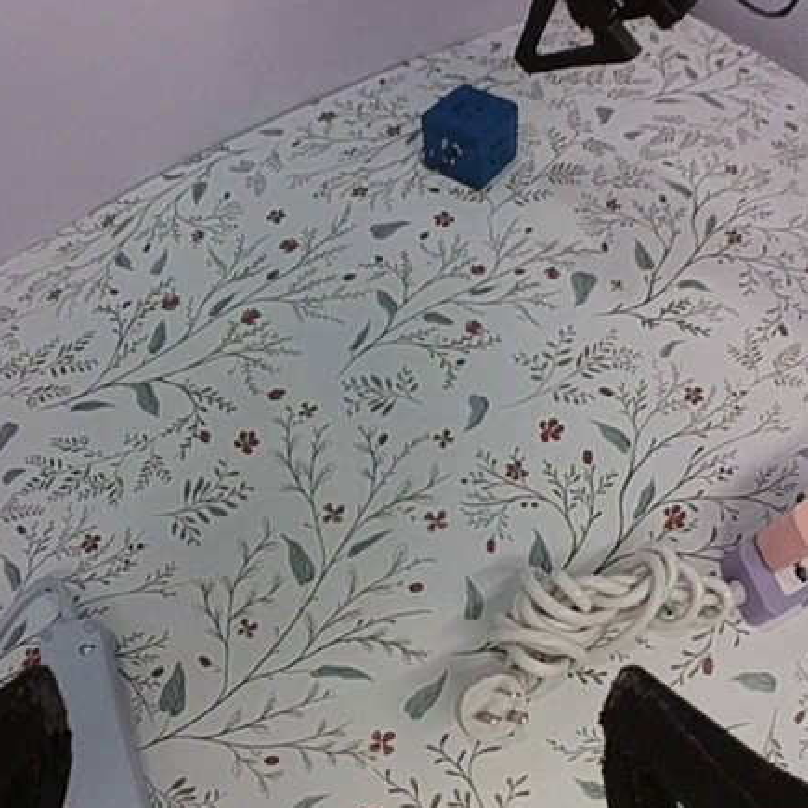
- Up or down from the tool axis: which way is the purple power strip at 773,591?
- down
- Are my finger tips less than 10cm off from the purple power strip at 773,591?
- no
